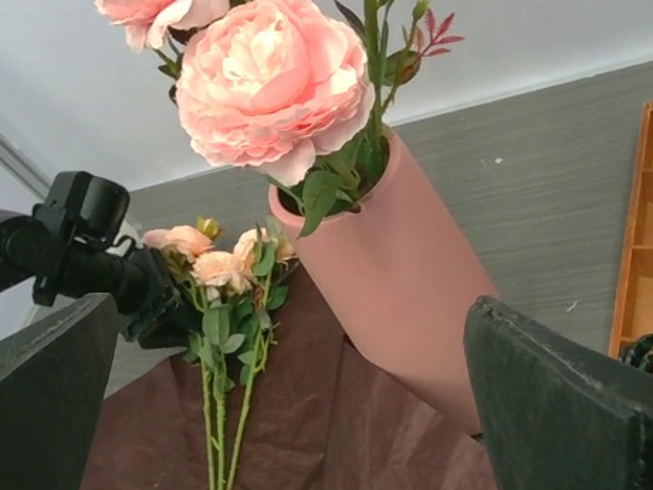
Of the spot at pixel (12, 125) and the spot at pixel (301, 243), the camera is farther from the spot at pixel (12, 125).
The spot at pixel (136, 225) is farther from the camera than the spot at pixel (321, 247) by 23 in.
Of the spot at pixel (186, 325) and the spot at pixel (372, 66), the shallower in depth is the spot at pixel (372, 66).
The camera depth at the spot at pixel (369, 398) is 17 in.
A string stretched from the spot at pixel (12, 125) to the spot at pixel (186, 325) would measure 22 in.
The distance of the spot at pixel (369, 398) from the spot at pixel (372, 66) is about 9 in.
